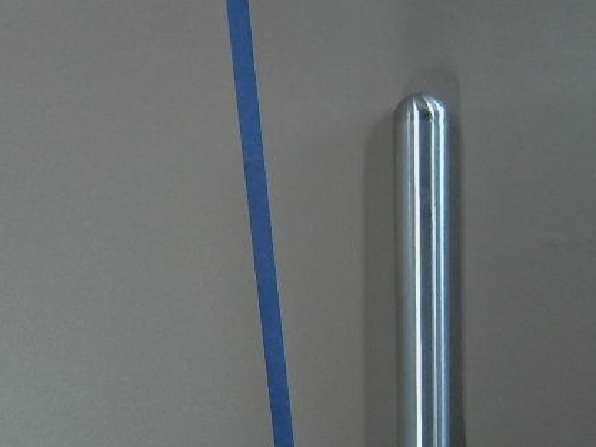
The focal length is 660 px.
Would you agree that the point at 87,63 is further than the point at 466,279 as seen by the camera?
No

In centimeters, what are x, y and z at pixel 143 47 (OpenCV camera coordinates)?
(-6.9, -7.9, 29.4)

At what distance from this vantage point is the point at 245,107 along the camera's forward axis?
304mm

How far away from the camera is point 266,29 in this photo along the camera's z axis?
0.982ft

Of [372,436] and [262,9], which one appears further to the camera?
[372,436]

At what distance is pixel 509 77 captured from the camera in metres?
0.317

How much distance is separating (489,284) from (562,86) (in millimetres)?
101

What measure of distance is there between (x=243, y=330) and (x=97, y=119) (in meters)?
0.121

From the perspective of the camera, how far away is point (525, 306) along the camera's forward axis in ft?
1.105

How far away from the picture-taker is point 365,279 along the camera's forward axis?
0.324m

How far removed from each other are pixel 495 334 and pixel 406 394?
56 millimetres

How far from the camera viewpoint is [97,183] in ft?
0.989

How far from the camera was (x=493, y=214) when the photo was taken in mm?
327

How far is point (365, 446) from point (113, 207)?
17.2 cm

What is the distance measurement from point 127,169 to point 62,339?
0.087 m

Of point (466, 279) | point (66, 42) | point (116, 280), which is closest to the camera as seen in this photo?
point (66, 42)

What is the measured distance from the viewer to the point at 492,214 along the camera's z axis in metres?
0.327

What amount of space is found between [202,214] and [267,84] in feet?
0.221

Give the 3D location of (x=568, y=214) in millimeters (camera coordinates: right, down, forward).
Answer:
(132, -4, 332)

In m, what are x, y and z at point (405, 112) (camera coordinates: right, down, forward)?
(0.049, -0.051, 0.307)

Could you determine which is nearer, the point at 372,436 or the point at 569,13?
the point at 569,13

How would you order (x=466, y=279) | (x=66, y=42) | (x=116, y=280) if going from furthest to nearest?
(x=466, y=279)
(x=116, y=280)
(x=66, y=42)

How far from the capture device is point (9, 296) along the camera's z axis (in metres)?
0.305
